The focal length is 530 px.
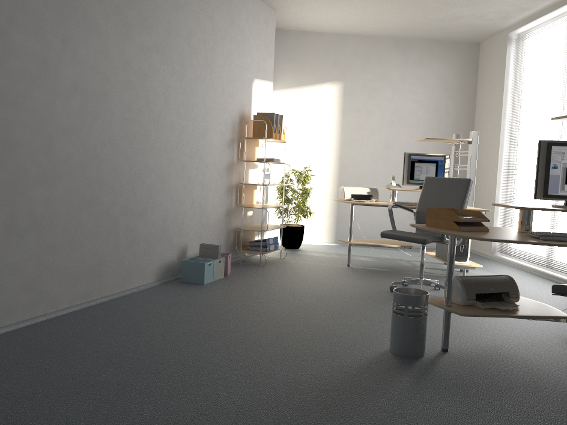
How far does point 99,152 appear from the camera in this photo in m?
3.86

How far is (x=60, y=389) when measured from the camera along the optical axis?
7.97ft

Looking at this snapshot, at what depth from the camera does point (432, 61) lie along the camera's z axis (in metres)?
7.61

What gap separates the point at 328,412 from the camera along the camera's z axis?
233 cm

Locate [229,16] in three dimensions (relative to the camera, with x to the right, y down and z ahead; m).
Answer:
(-0.56, -2.03, 5.51)

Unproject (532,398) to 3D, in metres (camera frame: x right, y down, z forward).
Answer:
(1.20, 0.90, 2.58)

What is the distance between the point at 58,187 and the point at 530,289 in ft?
14.2

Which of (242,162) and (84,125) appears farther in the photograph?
(242,162)

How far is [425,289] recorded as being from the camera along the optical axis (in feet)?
16.2

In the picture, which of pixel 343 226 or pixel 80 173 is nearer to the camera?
pixel 80 173

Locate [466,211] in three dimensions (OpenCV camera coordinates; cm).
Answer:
(116, -1, 339)

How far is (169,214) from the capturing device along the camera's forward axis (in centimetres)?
476

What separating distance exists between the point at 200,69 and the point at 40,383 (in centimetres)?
337

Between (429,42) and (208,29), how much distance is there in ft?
12.4

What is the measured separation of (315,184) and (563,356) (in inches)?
187

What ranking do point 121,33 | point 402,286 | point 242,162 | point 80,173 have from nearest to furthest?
point 80,173
point 121,33
point 402,286
point 242,162

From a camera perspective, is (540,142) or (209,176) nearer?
(540,142)

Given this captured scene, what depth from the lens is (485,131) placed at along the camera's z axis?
7.39 metres

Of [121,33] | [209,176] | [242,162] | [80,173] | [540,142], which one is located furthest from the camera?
[242,162]

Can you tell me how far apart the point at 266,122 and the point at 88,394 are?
3.97 m

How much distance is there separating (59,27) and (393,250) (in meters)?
5.25

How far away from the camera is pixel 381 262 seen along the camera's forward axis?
6.35 metres

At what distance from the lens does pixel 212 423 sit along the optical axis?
7.15 feet
